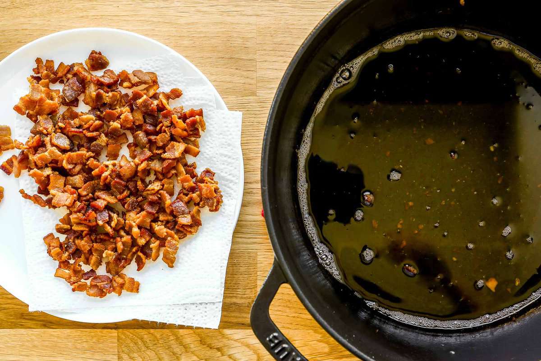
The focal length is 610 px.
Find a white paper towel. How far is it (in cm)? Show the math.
Pixel: (193, 251)
Endpoints: (102, 314), (238, 113)
Span in pixels = sqrt((238 - 102)^2 + (314 - 113)^2) = 243 px
Real span ≈ 20.0 cm
Depth = focal length * real span / span in pixels = 610 * 20.0 / 243 = 50.2 cm
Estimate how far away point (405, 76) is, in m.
0.476
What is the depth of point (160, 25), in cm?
51.6
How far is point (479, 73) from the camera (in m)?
0.480
